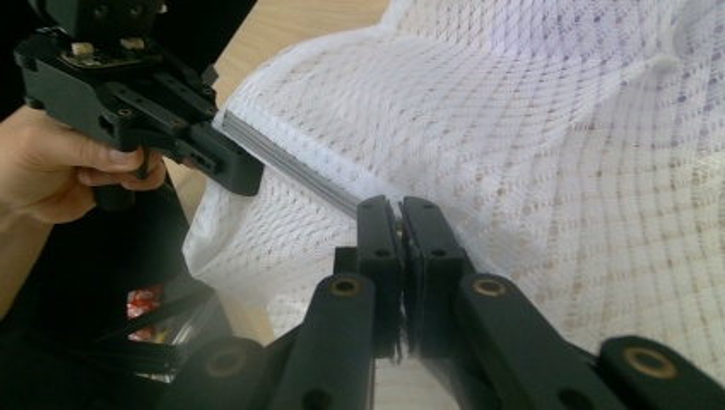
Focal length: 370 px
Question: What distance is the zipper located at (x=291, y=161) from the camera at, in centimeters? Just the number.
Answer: 14.1

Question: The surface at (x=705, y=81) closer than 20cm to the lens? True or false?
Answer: true

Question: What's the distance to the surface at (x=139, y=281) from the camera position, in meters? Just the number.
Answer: 1.340

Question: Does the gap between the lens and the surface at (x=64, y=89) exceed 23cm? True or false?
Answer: false

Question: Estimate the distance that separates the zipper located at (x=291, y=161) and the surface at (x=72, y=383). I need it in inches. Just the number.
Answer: 16.8

